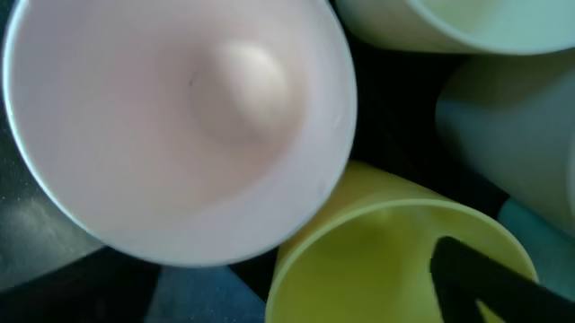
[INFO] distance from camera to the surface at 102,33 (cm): 6.7
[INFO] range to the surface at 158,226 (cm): 7.0
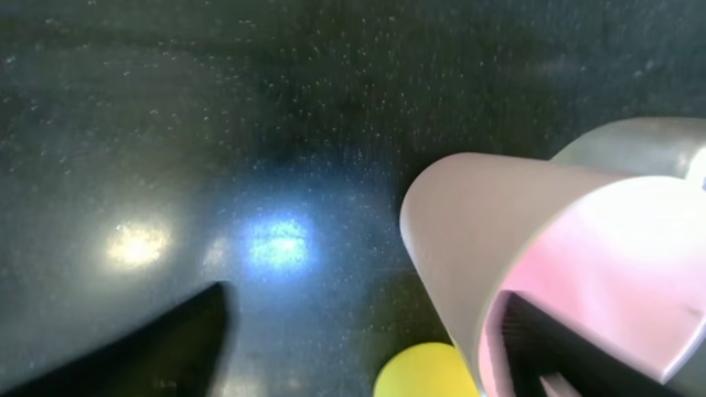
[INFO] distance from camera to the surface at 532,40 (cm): 16.2
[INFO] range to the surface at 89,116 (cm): 12.7
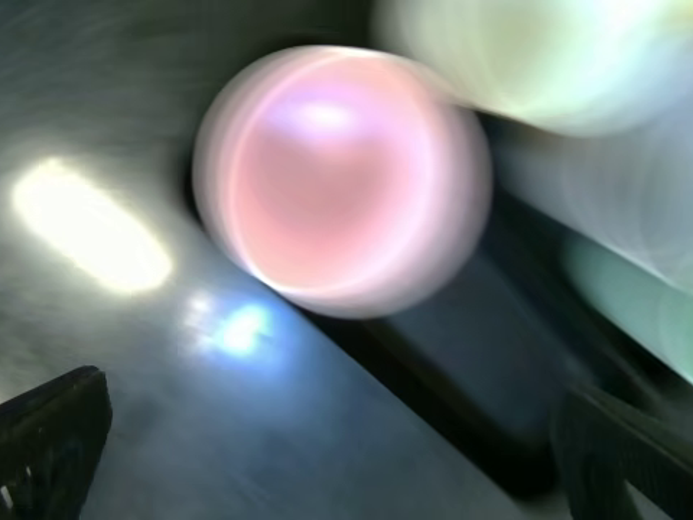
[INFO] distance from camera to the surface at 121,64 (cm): 19.8
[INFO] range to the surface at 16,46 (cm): 18.8
